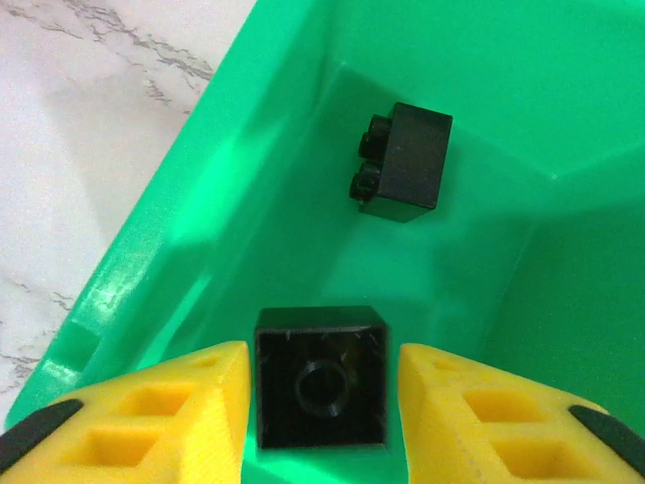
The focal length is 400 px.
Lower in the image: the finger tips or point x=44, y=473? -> point x=44, y=473
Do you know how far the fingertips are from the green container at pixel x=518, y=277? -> 93 millimetres
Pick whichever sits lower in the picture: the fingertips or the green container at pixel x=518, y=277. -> the fingertips
